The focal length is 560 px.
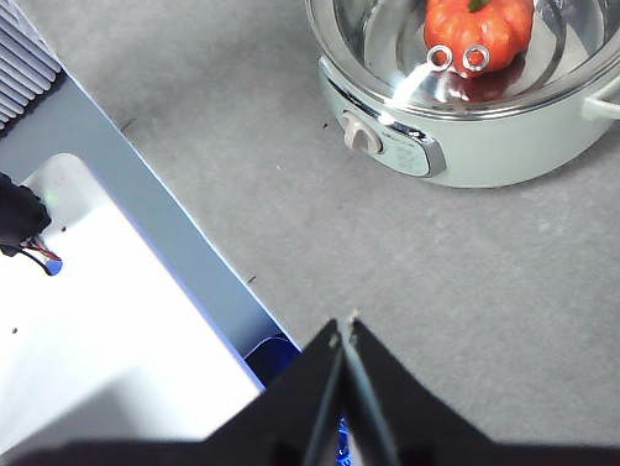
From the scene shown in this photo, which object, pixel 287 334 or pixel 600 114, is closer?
pixel 600 114

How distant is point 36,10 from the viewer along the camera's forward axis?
0.664 metres

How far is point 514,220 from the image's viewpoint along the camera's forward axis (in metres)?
0.442

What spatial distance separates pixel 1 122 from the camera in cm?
164.9

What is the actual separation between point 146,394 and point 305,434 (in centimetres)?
44.0

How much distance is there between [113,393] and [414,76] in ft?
1.229

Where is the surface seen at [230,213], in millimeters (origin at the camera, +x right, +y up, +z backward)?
(-73, 18, -516)

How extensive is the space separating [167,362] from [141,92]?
0.280m

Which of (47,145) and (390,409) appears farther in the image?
(47,145)

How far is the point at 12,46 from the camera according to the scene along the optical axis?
4.969 feet

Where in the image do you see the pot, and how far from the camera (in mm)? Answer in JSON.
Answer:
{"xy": [495, 115], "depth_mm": 333}

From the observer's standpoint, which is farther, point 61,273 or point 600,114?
point 61,273

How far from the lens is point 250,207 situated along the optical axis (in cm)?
51.3

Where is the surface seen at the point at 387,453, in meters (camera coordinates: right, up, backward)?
(0.011, -0.032, -0.080)

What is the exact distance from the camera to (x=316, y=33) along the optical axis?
0.390m

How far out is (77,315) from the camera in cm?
52.5

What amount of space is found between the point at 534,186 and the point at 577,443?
19.6 cm

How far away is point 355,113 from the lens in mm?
393
